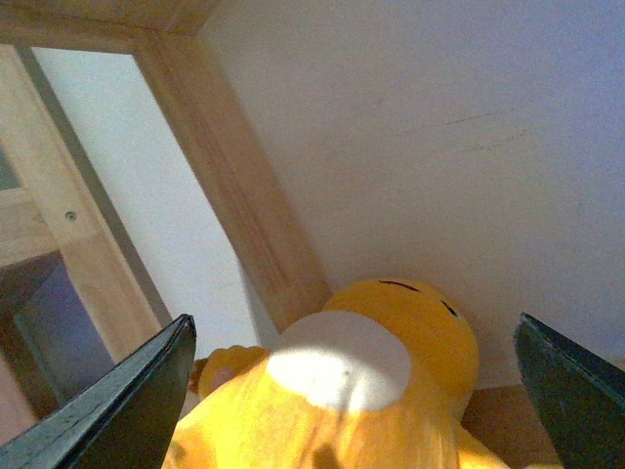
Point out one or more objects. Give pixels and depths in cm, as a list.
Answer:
- wall [439,128]: 25.7 cm
- toy [352,392]: 16.1 cm
- wooden post [235,187]: 34.3 cm

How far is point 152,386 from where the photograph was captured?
0.261 feet

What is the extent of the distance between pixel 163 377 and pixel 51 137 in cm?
61.9

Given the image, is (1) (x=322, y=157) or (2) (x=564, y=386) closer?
(2) (x=564, y=386)

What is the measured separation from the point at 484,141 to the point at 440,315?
0.371ft

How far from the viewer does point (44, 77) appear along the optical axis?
590 mm

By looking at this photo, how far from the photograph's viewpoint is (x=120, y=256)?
0.558 meters

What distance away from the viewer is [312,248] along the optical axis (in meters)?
0.359

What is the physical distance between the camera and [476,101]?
0.239 meters

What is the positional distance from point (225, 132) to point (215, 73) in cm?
5.6

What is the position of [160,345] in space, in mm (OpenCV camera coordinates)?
(-34, 24, 87)

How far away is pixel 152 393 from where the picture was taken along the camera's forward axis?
0.261 ft

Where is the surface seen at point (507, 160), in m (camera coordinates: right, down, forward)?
(0.120, -0.049, 0.239)

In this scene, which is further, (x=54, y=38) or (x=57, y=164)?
(x=57, y=164)

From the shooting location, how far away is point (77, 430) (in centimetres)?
6.3

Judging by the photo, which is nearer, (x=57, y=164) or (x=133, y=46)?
(x=133, y=46)

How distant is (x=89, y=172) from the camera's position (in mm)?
579

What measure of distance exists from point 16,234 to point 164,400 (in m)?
0.522
